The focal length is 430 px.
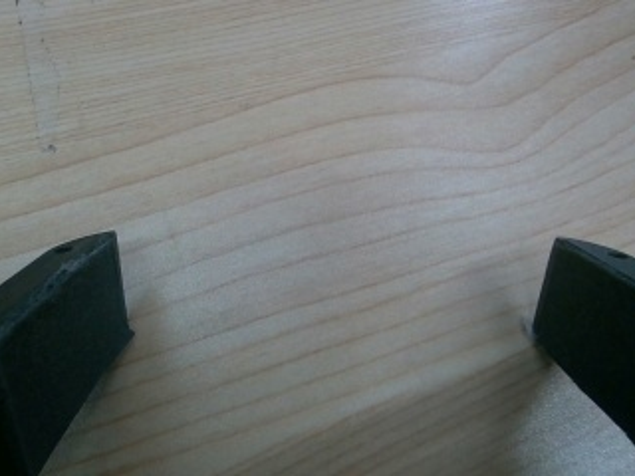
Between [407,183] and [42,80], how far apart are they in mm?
113

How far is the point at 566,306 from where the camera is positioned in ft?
0.271

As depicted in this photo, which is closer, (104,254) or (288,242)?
(104,254)

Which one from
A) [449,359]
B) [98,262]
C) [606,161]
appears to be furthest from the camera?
[606,161]

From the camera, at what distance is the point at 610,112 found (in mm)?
131

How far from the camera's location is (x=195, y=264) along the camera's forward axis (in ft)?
0.340

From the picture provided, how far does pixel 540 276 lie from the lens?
0.108 m

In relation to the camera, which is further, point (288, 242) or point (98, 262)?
point (288, 242)

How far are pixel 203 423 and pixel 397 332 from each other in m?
0.047

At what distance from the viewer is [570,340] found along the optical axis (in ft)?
0.268

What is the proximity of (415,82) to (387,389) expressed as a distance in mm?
90

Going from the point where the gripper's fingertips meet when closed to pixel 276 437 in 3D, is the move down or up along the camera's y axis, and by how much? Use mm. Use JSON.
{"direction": "down", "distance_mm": 34}

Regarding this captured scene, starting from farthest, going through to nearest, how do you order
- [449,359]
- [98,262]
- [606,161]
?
[606,161] → [449,359] → [98,262]

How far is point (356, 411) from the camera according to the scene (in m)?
0.092

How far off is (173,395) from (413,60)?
11.7 centimetres

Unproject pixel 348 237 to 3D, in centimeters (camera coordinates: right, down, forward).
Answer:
(0.8, 0.0, 10.9)

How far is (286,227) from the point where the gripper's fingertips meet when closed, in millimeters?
15

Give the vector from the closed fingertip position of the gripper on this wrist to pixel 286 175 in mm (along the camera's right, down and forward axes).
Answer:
(-11, -24, 2)

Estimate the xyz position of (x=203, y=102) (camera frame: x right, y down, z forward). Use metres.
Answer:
(-0.034, -0.040, 0.125)

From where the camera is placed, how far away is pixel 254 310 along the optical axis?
10.0 cm

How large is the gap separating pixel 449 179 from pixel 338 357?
0.186 feet

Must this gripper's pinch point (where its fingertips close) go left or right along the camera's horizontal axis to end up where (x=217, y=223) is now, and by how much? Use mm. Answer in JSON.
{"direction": "left", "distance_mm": 28}

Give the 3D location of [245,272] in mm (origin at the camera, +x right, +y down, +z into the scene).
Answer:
(-18, 8, 104)

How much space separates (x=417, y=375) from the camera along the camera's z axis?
9.6 cm

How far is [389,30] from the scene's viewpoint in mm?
141

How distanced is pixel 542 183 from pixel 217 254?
0.290ft

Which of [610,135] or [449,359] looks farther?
[610,135]
